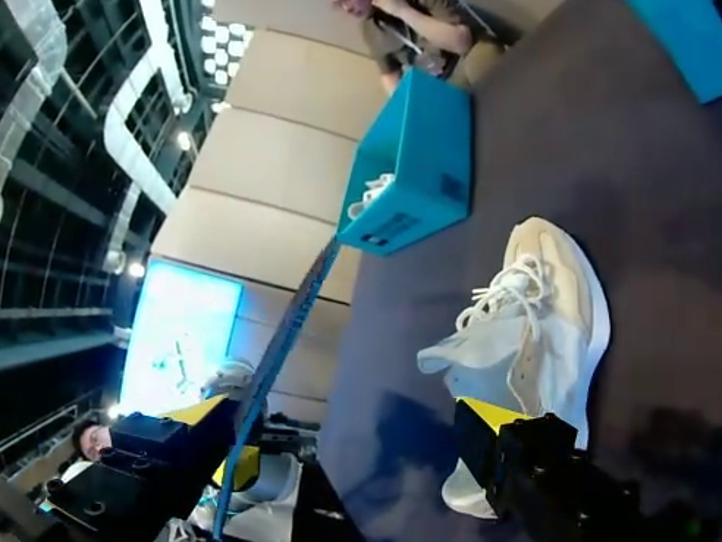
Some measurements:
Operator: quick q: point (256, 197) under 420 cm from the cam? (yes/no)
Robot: Yes
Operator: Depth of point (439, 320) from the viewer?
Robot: 49.4 cm
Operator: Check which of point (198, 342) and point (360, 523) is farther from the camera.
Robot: Point (198, 342)
